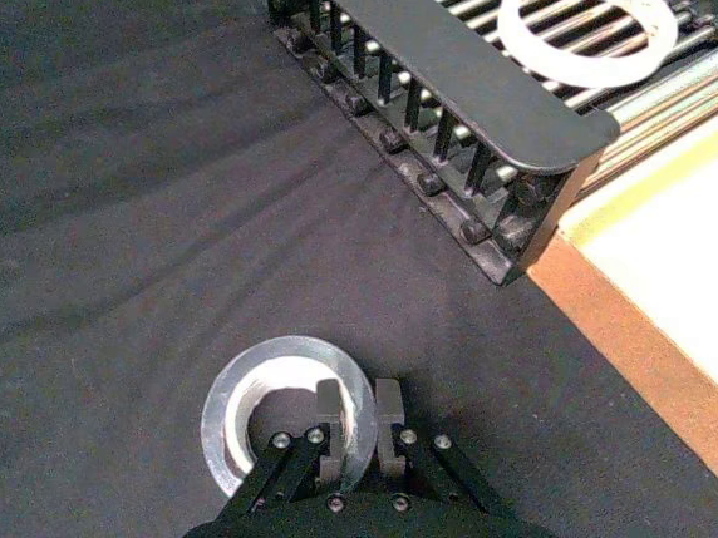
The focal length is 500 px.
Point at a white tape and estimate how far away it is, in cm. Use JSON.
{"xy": [576, 70], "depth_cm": 25.6}
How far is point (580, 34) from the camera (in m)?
0.292
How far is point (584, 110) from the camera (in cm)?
26.2
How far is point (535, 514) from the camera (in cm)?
16.9
